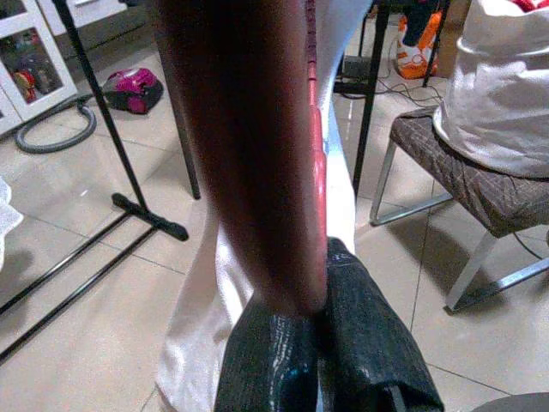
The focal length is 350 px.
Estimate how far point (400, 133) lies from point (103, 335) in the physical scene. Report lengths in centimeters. 94.0 centimeters.
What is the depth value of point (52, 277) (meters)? 1.020 meters.
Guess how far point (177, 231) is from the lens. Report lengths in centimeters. 111.0 centimeters.
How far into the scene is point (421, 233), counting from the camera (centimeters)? 114.4 centimeters.
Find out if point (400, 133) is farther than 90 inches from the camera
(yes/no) No.
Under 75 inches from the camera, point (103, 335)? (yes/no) Yes.
